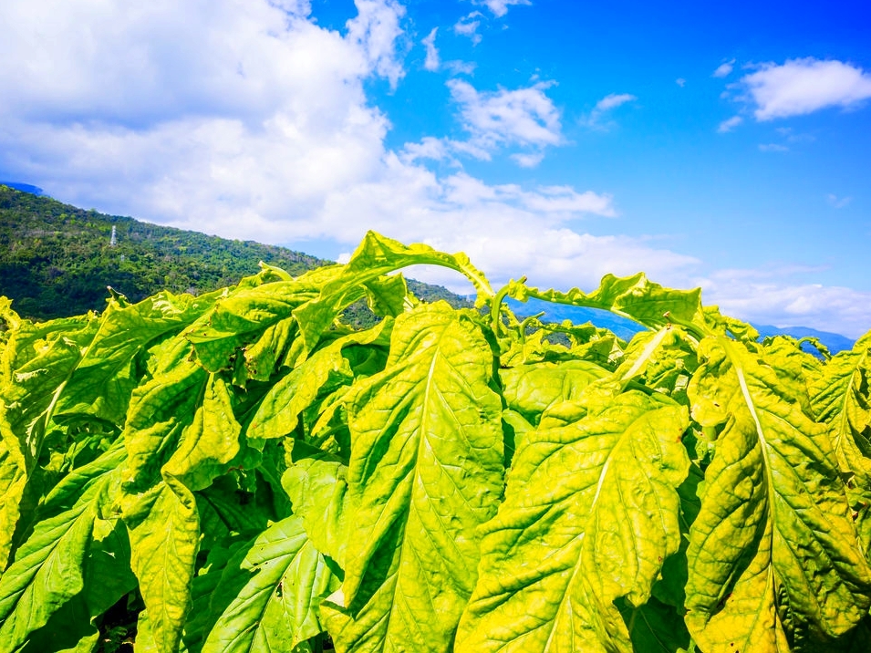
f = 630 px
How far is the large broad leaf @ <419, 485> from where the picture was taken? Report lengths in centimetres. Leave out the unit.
81.4

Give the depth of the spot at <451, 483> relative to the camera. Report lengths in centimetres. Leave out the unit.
80.8

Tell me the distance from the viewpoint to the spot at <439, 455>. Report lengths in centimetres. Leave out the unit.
81.9

